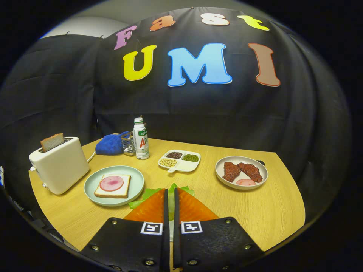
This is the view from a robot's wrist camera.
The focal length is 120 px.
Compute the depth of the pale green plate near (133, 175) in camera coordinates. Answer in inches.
That's 15.3 in.
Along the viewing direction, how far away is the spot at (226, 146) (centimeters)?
It's roughly 65.9 cm from the lens.
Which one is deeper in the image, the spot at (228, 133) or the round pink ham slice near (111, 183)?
The spot at (228, 133) is farther.
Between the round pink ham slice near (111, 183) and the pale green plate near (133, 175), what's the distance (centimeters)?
Close to 9.0 cm.
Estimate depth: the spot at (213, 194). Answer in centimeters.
I'd estimate 32.5 cm.
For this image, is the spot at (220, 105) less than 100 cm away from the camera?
yep
